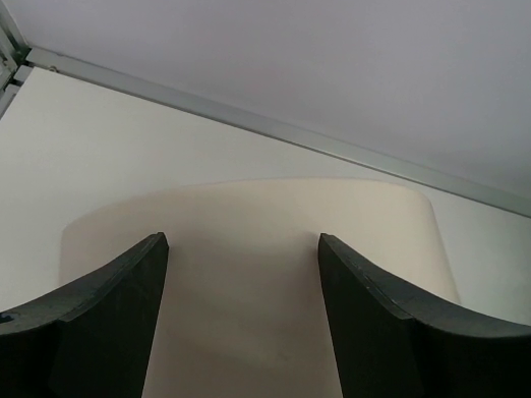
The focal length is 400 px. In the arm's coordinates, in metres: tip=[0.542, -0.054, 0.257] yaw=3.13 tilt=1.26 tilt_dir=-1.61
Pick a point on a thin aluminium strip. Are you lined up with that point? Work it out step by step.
Thin aluminium strip: at (275, 131)
Where the gripper would land if it went straight down: (242, 242)
Error right in the picture ≈ 0.055 m
Error up in the picture ≈ 0.199 m
Picture right, in the arm's axes = (cos(yaw), sin(yaw)) = (cos(3.13), sin(3.13)) = (-1.000, 0.012)
Picture up, in the arm's axes = (-sin(yaw), cos(yaw)) = (-0.012, -1.000)
Move = error right · picture right + error up · picture up = 0.055 · (-1.000, 0.012) + 0.199 · (-0.012, -1.000) = (-0.057, -0.198) m
Target = tip + move = (0.542, -0.054) + (-0.057, -0.198) = (0.485, -0.252) m
Distance to move = √((-0.057)² + (-0.198)²) = 0.206 m
Lined up (within 0.02 m)? 0.206 ≥ 0.02, so no
